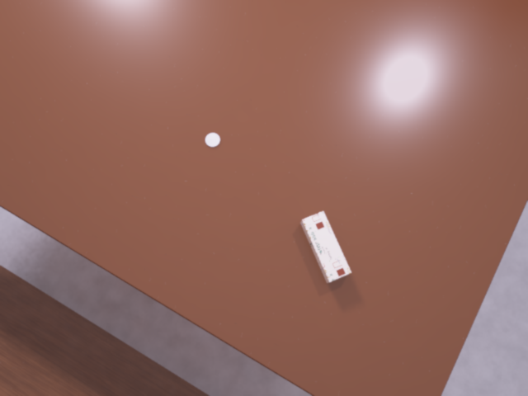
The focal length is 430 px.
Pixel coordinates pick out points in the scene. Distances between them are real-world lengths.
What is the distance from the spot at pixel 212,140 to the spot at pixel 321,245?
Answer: approximately 25.2cm
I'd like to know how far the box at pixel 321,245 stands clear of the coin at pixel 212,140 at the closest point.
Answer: approximately 19.0cm
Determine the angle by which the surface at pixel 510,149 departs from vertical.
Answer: approximately 90°
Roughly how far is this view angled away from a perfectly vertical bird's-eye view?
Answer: approximately 13°
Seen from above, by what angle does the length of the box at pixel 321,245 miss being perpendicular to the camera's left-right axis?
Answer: approximately 24°
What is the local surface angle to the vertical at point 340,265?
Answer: approximately 90°
